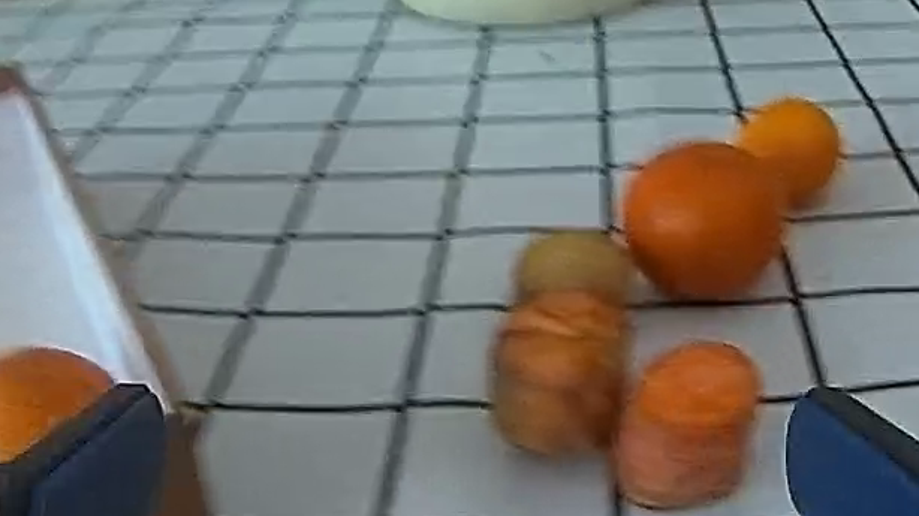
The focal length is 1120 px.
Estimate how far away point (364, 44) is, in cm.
47.4
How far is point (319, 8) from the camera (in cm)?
52.6
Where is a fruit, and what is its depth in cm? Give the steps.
Position in the image: (699, 210)
Endpoints: (623, 220), (783, 220)
Apparent size = 783 − 623 = 160 px
True size ≈ 4.0 cm
Depth = focal length × true size / apparent size = 1120 × 4.0 / 160 = 28.0 cm
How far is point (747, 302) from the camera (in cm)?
27.6
